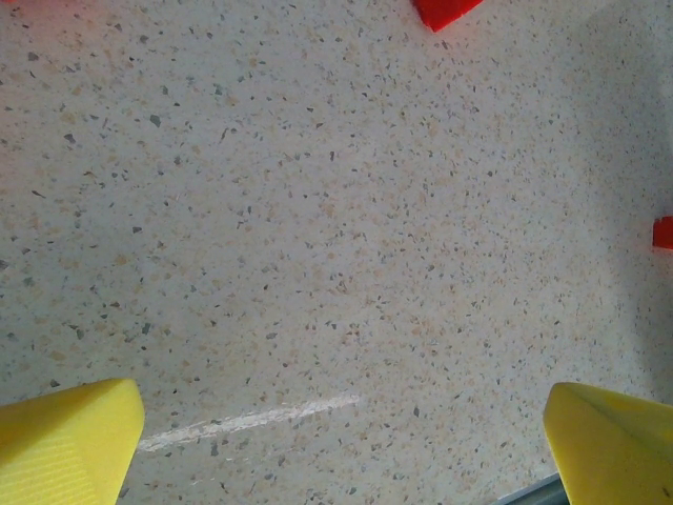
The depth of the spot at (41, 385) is 12.9 cm.
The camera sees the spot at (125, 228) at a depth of 14.1 cm.
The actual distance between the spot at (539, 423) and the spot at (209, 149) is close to 25.0 cm.
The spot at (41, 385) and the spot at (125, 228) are 5.6 cm apart.
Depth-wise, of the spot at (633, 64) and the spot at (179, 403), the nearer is the spot at (179, 403).
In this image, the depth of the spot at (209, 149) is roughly 15.6 cm.
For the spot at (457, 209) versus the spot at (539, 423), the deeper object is the spot at (539, 423).
